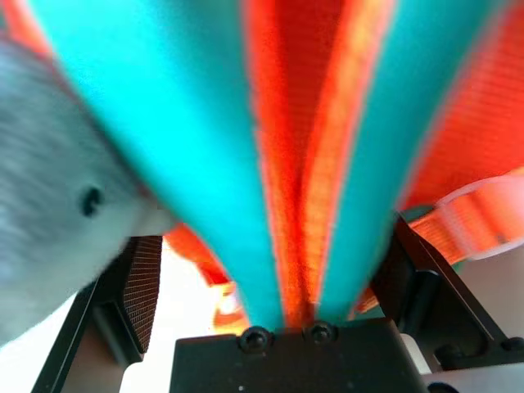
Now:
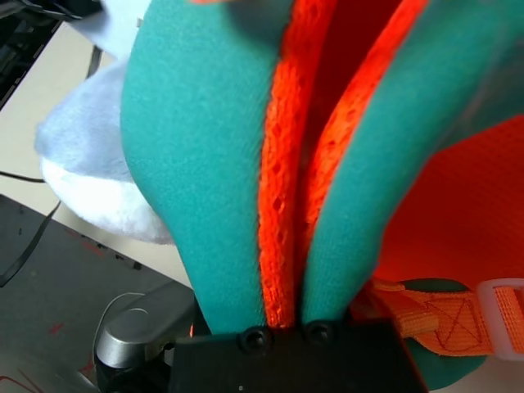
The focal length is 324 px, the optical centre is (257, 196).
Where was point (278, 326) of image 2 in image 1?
moved
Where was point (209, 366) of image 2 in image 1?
on the gripper
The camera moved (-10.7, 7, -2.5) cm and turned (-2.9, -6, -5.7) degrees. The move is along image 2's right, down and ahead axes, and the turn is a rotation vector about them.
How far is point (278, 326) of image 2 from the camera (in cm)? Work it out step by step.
Same point in image 1: it moved, so can't triangulate
Depth ≈ 7.5 cm
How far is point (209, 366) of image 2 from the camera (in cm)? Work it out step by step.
Same point in image 1: it moves with the camera, so can't triangulate
Depth ≈ 6.7 cm
